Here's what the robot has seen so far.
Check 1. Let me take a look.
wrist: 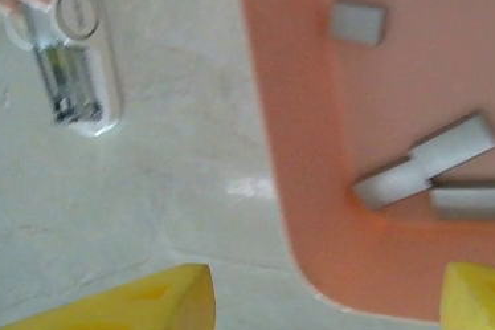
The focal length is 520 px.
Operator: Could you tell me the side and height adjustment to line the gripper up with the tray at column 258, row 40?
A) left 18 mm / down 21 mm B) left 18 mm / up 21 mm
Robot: B) left 18 mm / up 21 mm
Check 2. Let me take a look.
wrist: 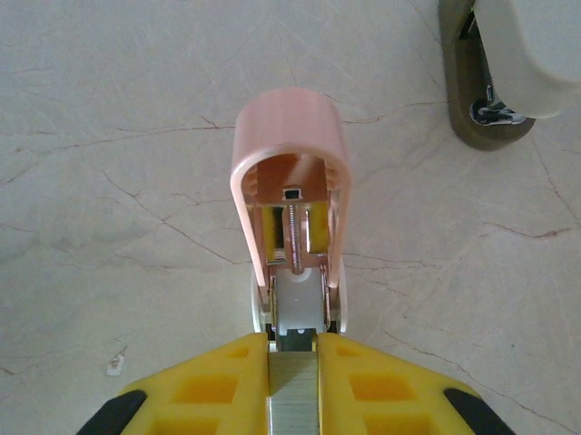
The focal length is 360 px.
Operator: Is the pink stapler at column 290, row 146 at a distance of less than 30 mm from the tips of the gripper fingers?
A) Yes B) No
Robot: B) No
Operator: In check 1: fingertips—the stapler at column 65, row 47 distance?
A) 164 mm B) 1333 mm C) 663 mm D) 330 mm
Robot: A) 164 mm
